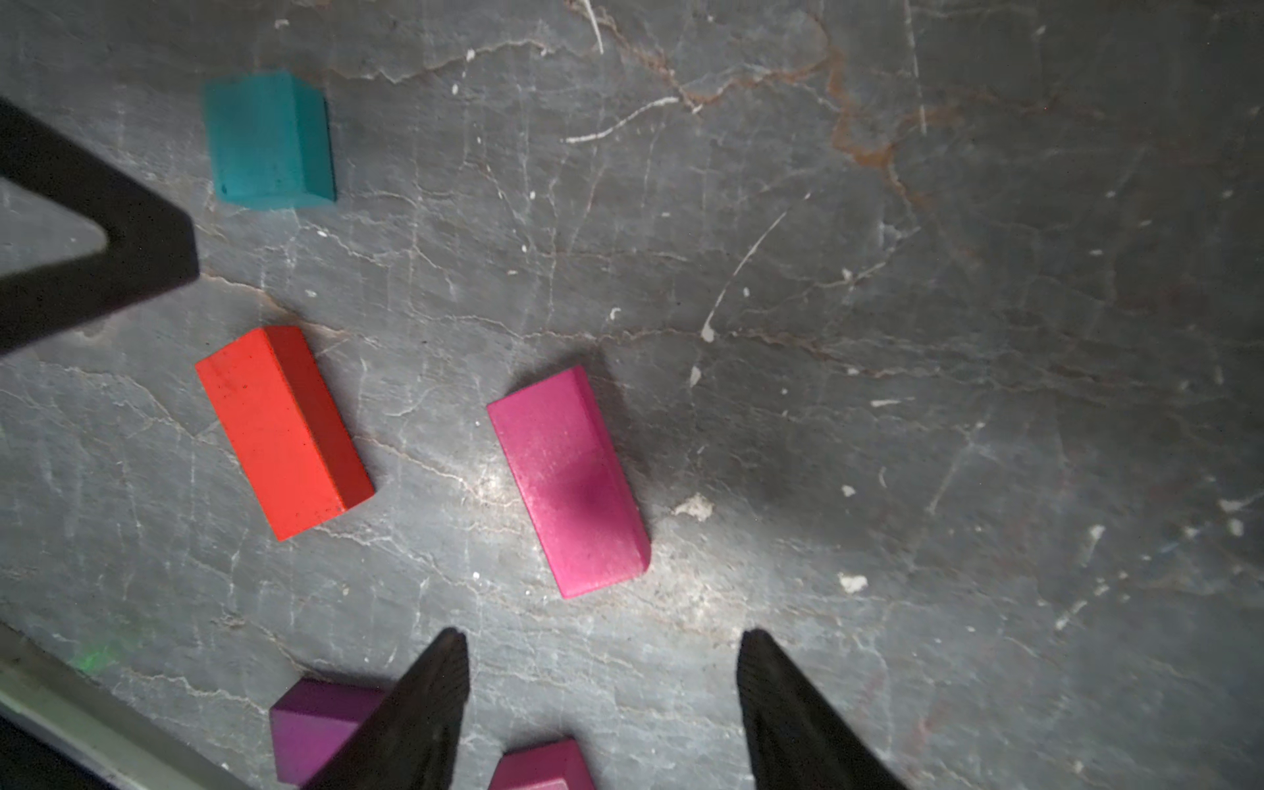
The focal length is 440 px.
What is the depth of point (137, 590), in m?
0.18
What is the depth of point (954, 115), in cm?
11.5
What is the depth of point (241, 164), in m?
0.13
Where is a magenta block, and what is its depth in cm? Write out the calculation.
Position in the image: (567, 478)
Opposite edges: (533, 383), (613, 584)
Apparent size = √((613 − 533)² + (584 − 383)²) = 216 px
True size ≈ 6.0 cm
Depth = focal length × true size ÷ apparent size = 440 × 6.0 ÷ 216 = 12.2 cm
